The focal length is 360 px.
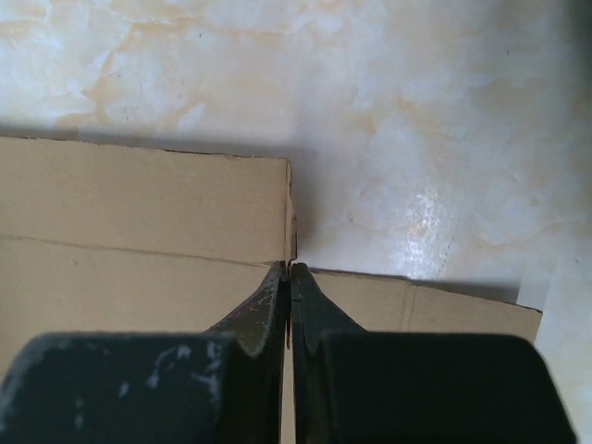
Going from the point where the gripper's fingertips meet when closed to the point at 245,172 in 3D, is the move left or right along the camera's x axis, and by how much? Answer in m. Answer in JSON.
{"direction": "left", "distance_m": 0.021}

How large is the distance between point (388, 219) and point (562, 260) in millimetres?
88

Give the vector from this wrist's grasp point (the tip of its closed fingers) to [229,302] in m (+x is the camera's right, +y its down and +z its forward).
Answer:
(-0.032, 0.022, 0.049)

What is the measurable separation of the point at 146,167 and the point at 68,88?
54mm

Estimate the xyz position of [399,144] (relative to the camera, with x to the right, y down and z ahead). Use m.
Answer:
(0.048, -0.038, 0.170)

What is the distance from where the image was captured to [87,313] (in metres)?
0.208

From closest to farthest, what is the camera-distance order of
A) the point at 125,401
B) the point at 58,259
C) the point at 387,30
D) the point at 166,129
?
the point at 125,401 → the point at 387,30 → the point at 166,129 → the point at 58,259

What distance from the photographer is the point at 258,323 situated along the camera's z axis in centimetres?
8.4

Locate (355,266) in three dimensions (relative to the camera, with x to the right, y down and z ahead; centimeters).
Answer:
(3.1, 2.2, 18.8)

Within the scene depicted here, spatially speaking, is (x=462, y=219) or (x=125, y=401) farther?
(x=462, y=219)

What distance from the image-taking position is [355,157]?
17.3cm

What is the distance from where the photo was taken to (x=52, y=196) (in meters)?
0.188

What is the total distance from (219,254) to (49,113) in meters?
0.111

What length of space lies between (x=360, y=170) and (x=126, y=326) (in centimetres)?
15.8

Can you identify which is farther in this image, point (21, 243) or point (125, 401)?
point (21, 243)

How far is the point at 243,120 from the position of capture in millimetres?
173

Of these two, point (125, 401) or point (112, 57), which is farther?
point (112, 57)

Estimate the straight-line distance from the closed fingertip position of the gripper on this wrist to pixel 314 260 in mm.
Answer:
42

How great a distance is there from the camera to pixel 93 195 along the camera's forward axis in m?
0.186

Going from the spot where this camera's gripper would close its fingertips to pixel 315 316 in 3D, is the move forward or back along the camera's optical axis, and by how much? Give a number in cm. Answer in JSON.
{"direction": "back", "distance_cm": 6.1}

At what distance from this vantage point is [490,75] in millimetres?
158

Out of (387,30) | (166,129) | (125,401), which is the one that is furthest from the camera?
(166,129)

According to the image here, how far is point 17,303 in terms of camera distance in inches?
8.24

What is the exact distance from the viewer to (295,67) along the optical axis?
16.5cm

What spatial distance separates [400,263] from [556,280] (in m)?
0.078

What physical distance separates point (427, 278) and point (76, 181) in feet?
0.615

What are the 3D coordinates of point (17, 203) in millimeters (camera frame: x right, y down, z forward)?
(-148, -11, 190)
